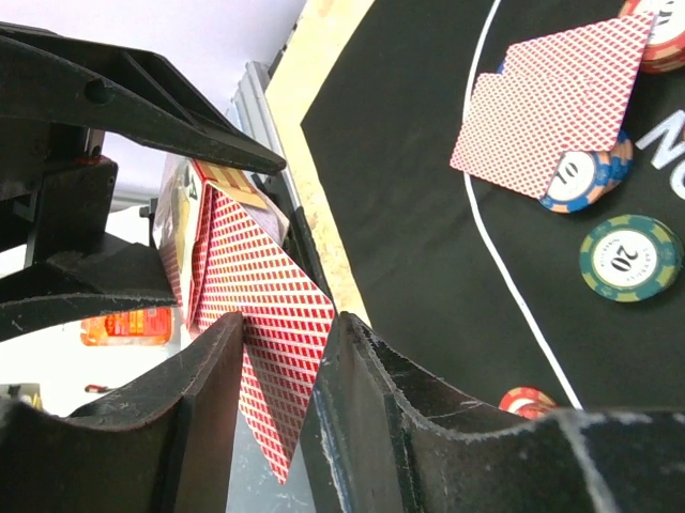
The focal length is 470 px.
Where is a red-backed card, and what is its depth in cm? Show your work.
Pixel: (516, 134)
Opposite edges: (502, 186), (538, 76)
Apparent span = sqrt((538 - 502)^2 + (186 - 76)^2) = 116 px
Actual span: about 6.3 cm
Depth = focal length * actual span / apparent span = 470 * 6.3 / 116 = 25.5 cm
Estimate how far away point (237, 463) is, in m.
0.583
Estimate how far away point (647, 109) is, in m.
0.221
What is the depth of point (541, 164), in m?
0.252
